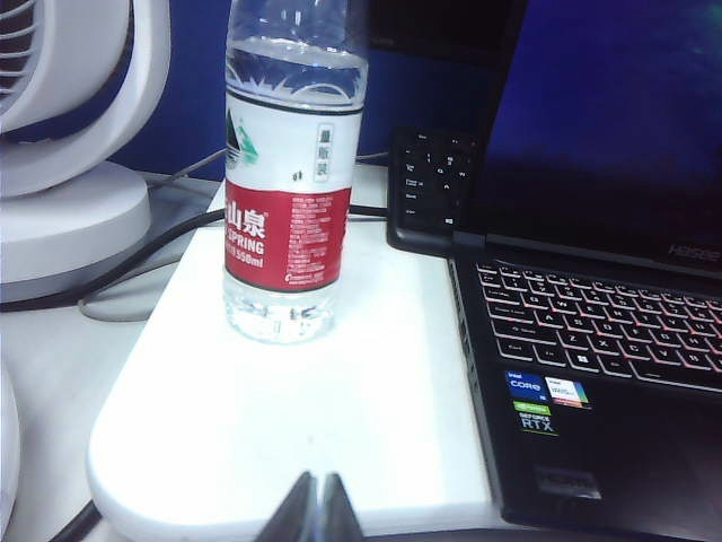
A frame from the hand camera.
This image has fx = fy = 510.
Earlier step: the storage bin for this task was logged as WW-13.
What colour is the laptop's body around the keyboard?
The laptop's body is black.
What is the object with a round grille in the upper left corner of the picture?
A white fan
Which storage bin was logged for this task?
Bin WW-13
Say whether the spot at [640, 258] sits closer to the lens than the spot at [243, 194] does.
Nope.
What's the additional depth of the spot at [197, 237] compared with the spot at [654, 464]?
Around 152 millimetres.
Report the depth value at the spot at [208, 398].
Around 227 millimetres.
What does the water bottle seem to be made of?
It seems to be made of clear plastic.
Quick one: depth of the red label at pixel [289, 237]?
Around 241 millimetres.
